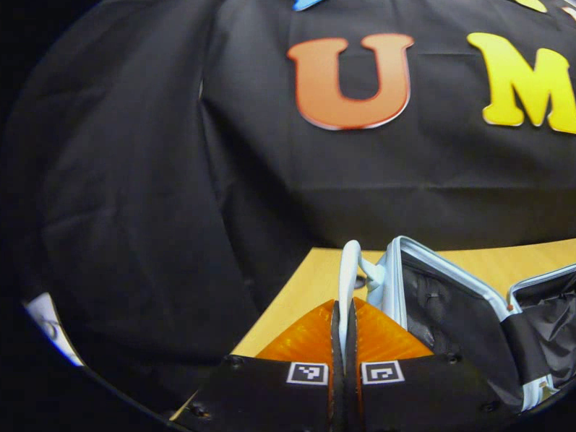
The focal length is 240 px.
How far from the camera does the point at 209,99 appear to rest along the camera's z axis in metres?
0.53

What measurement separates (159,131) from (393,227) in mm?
634

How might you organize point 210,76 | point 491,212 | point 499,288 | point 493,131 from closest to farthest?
point 499,288 < point 493,131 < point 491,212 < point 210,76

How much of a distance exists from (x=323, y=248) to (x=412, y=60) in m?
0.60

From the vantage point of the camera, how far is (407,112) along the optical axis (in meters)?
0.42

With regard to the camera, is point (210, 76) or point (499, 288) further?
point (210, 76)

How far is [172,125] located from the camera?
19.04 inches

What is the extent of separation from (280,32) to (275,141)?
15.14 inches

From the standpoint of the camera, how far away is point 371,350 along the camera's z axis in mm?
73

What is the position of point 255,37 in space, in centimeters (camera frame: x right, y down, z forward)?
(-14.2, -56.6, 47.2)

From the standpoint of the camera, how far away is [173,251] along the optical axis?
517 millimetres

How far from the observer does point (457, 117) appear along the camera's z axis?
1.206 ft

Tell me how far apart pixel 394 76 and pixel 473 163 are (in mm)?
300

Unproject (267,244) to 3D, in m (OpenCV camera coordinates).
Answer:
(-0.061, 0.091, 0.650)

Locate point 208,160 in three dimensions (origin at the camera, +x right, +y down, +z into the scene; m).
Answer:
(-0.212, -0.156, 0.561)

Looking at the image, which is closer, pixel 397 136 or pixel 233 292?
pixel 397 136

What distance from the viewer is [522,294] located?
201 mm

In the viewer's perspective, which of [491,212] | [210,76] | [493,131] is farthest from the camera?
[210,76]

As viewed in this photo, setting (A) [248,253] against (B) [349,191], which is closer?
(B) [349,191]

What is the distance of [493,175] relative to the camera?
37.0cm

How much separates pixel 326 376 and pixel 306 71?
627 millimetres

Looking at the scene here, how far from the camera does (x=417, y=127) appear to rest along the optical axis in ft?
1.37

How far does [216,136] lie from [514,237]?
33.57 inches
